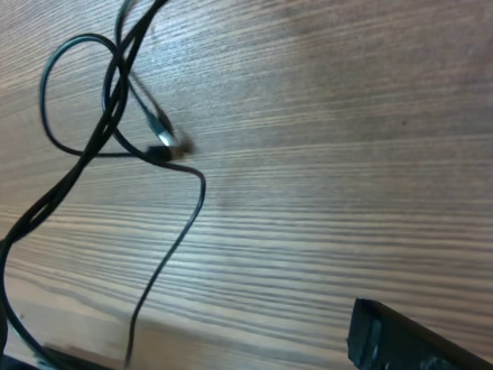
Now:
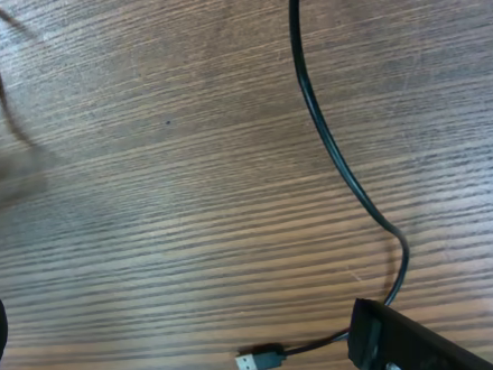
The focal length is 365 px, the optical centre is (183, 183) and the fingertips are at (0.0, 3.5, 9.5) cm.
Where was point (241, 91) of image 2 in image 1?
out of view
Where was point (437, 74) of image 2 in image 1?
out of view
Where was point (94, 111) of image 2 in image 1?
[333, 103]
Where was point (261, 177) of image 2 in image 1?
[492, 191]
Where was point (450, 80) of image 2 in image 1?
out of view
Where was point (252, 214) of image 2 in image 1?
[467, 227]
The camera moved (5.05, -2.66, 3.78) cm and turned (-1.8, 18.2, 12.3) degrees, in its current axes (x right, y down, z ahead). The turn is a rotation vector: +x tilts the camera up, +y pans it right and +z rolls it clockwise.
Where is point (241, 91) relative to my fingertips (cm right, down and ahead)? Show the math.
In image 1: out of view, so can't triangulate
Estimated depth ≈ 16.9 cm
Right of the camera = (x − centre x) × depth / focal length = (241 − 183) × 16.9 / 365 = 2.7 cm
Down from the camera = (y − centre y) × depth / focal length = (91 − 183) × 16.9 / 365 = -4.3 cm
Offset = (right, down, depth) − fingertips = (2.7, -4.3, 16.9) − (0.0, 3.5, 9.5) = (2.7, -7.8, 7.4) cm
Would the fingertips close on that exact spot? no
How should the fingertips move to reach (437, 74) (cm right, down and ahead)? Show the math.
In image 1: out of view, so can't triangulate
Estimated depth ≈ 15.4 cm
Right of the camera ≈ 10.9 cm
Down from the camera ≈ -4.6 cm
Offset = (right, down, depth) − fingertips = (10.9, -4.6, 15.4) − (0.0, 3.5, 9.5) = (10.9, -8.1, 5.9) cm
Would the fingertips close on that exact spot? no
